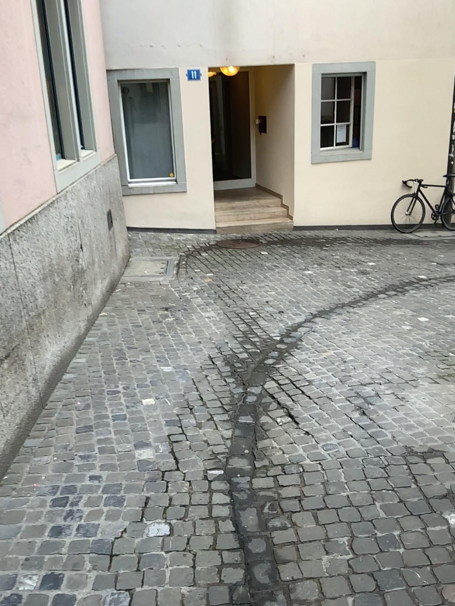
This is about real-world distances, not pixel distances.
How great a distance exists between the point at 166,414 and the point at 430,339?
7.91ft

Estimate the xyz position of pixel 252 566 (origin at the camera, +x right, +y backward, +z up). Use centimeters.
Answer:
(10, -232, -104)

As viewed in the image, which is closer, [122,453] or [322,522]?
[322,522]

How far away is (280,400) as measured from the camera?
3.85m

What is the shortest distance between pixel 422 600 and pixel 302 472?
37.9 inches

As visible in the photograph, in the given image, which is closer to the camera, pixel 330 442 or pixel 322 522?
pixel 322 522

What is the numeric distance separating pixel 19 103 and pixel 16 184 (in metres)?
0.55

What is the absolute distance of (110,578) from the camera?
7.43ft

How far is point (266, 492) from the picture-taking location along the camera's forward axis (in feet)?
9.28

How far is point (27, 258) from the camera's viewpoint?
3.58 meters

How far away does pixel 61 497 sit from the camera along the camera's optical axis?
2.78 meters

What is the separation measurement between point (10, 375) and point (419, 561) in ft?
7.06

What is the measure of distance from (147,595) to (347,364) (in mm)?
2590

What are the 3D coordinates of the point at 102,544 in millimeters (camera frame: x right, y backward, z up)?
(-520, -2458, -1010)

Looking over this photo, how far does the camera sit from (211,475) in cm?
300

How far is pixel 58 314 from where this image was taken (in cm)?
423

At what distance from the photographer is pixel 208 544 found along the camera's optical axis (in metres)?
2.46

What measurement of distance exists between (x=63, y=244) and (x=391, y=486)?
299 centimetres

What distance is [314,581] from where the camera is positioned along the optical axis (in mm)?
2221

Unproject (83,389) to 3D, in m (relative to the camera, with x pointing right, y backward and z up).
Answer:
(-0.99, -4.04, -0.59)
